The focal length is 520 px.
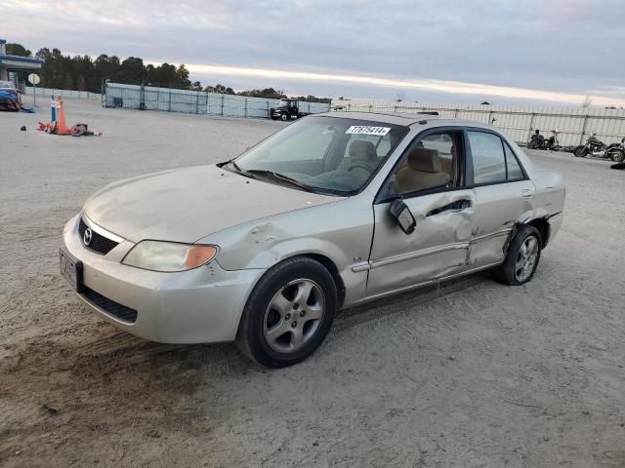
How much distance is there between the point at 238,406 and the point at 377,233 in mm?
1453

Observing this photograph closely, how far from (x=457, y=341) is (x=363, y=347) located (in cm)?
74

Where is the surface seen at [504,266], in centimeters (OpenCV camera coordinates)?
(185, 31, 502)

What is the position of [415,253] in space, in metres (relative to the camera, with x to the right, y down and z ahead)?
(0.77, 0.15, 3.88)

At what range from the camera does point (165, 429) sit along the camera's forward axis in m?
2.63

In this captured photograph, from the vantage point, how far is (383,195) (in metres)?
3.63

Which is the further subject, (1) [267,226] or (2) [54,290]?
(2) [54,290]

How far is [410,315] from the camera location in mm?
4250

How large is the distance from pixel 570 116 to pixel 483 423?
31437 millimetres

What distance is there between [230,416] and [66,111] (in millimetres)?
33683

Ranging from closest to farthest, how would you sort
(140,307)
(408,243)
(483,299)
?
1. (140,307)
2. (408,243)
3. (483,299)

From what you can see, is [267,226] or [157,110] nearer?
[267,226]

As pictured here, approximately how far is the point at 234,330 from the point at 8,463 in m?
1.21

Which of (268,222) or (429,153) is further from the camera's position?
(429,153)

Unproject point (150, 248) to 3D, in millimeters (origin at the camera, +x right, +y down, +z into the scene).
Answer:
(-897, 79, 2898)

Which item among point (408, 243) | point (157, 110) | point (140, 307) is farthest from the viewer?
point (157, 110)

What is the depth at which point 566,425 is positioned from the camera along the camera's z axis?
2910 mm

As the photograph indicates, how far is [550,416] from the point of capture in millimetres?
2984

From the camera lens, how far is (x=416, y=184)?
156 inches

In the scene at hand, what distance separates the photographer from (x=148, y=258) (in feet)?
9.43

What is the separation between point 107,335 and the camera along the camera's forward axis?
3529 mm

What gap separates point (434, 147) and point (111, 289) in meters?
2.64

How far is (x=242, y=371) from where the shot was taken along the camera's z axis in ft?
10.6
